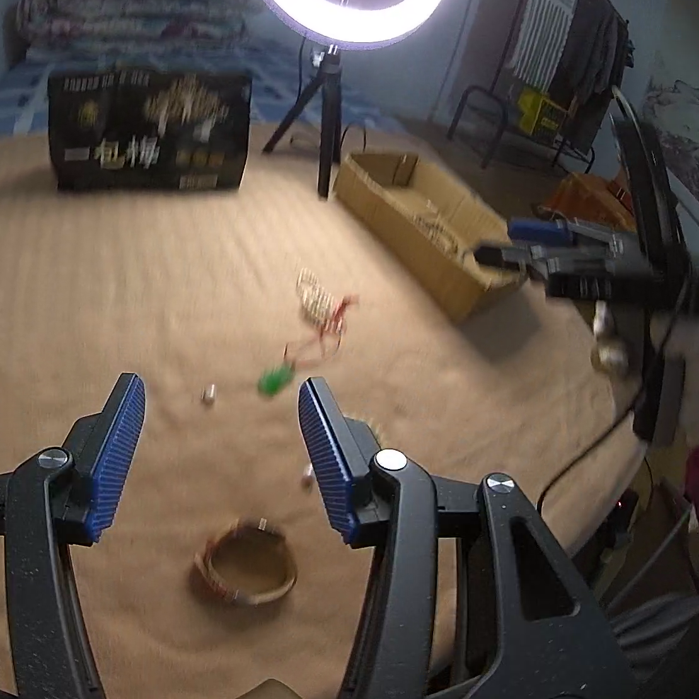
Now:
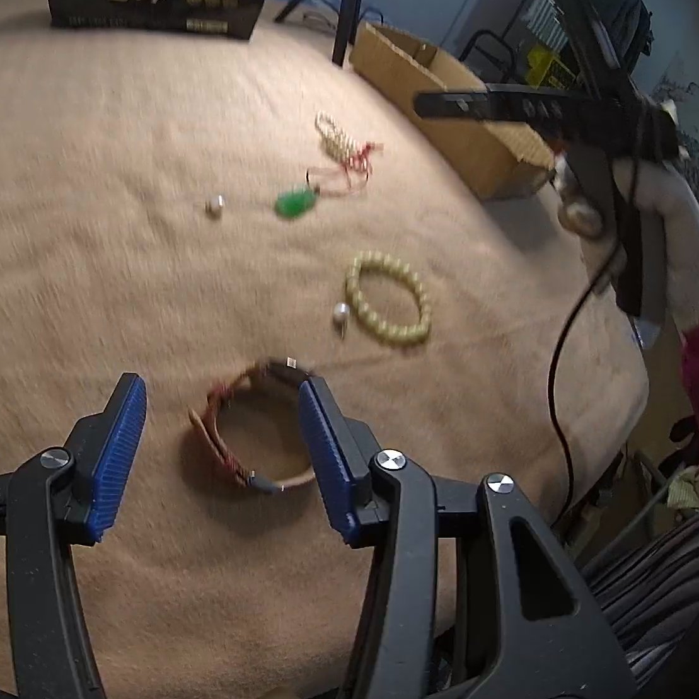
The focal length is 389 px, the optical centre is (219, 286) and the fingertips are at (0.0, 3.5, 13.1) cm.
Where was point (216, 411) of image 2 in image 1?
[211, 553]
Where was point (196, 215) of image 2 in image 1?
[194, 405]
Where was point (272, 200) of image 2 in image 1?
[255, 380]
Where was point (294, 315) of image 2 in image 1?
[271, 478]
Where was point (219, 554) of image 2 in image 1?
[216, 642]
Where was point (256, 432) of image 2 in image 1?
[240, 568]
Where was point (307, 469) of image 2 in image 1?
[279, 587]
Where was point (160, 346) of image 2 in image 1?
[171, 509]
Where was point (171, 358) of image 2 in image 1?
[179, 517]
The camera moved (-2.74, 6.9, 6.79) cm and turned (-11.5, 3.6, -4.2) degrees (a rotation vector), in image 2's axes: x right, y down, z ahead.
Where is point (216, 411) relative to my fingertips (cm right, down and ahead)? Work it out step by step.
Same point in image 1: (211, 553)
Lens distortion: too large to triangulate
Depth ≈ 15.5 cm
Right of the camera ≈ -0.1 cm
Down from the camera ≈ 5.2 cm
Offset = (right, down, depth) - fingertips = (-0.1, 5.2, 15.5) - (0.0, 3.5, 13.1) = (-0.1, 1.7, 2.4) cm
Between the fingers? no
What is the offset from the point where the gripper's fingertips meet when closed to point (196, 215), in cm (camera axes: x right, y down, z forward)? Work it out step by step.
Same point in image 1: (194, 405)
Lens distortion: small
Corrected for the turn = (194, 405) rotated by (11.5, -3.6, 4.2) degrees = (165, 321)
Shift in y = 321 - 215 = 106 px
Pixels from centre = 321 - 286 = 35 px
Depth = (focal length × move down - pixels from centre × move ahead) / shift = (389 × 6.9 - 35 × 6.79) / 106 = (2684.1 - 237.65) / 106 = 2446.45 / 106 = 23.1 cm
Right of the camera = (x - centre x) × depth / focal length = (196 - 219) × 23.1 / 389 = -1.4 cm
Down from the camera = (y - centre y) × depth / focal length = (215 - 286) × 23.1 / 389 = -4.2 cm
Offset = (right, down, depth) - fingertips = (-1.4, -4.2, 23.1) - (0.0, 3.5, 13.1) = (-1.4, -7.7, 10.0) cm
Between the fingers? no
